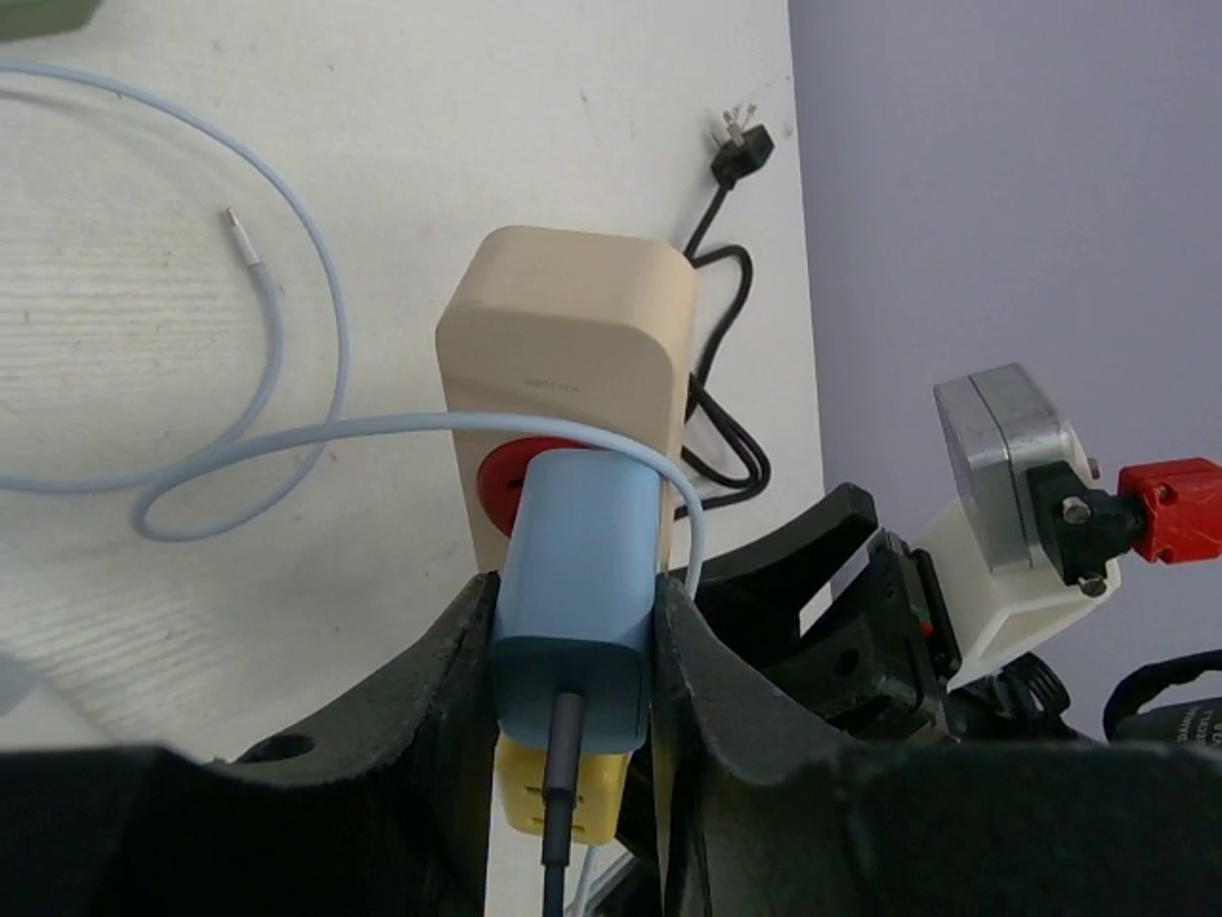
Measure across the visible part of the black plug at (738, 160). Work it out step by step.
Physical size ≈ 5.0 cm
Edge pixels: (721, 187), (763, 125)
Apparent size = √((763 - 721)² + (187 - 125)²) = 75 px
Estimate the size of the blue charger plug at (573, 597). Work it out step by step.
Physical size ≈ 4.6 cm
Edge pixels: (568, 692), (583, 450)
Apparent size = √((583 - 568)² + (692 - 450)²) = 242 px
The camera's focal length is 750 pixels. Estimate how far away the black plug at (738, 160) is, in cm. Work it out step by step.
Depth = focal length × physical size / apparent size = 750 × 5.0 / 75 = 50.0 cm
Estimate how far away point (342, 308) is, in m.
0.294
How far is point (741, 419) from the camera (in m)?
0.536
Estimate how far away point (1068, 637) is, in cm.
60.8
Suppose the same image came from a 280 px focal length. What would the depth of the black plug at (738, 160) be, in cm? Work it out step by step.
Depth = focal length × physical size / apparent size = 280 × 5.0 / 75 = 18.7 cm
